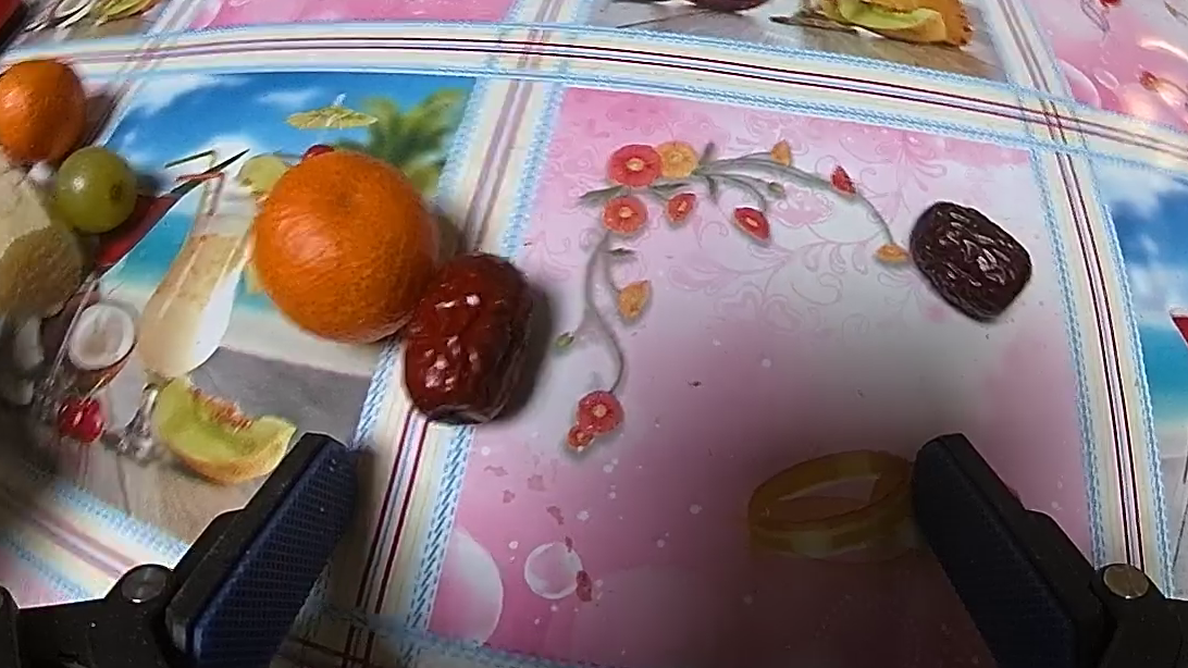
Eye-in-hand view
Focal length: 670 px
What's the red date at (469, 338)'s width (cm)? 2.2cm
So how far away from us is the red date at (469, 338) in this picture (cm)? 10.8cm
